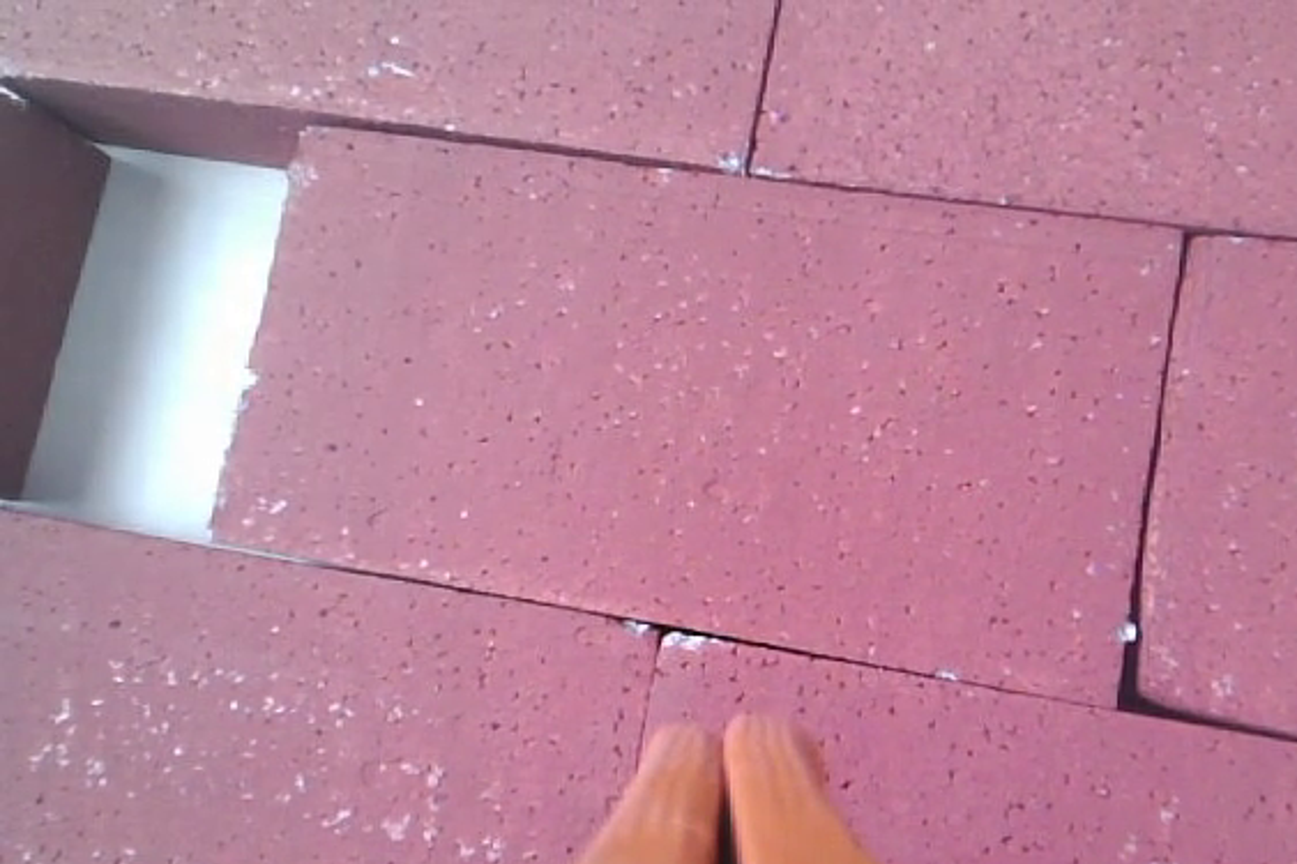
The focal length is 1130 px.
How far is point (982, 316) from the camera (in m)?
0.284
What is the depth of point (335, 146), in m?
0.317
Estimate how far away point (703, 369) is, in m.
0.293
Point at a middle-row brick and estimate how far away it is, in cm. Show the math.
Pixel: (717, 415)
Edges: (260, 335), (1146, 468)
Size in the image = √((1146 − 260)² + (468 − 335)²) = 896 px
Real size ≈ 23.5 cm
Distance from the camera = focal length × real size / size in the image = 1130 × 23.5 / 896 = 29.6 cm
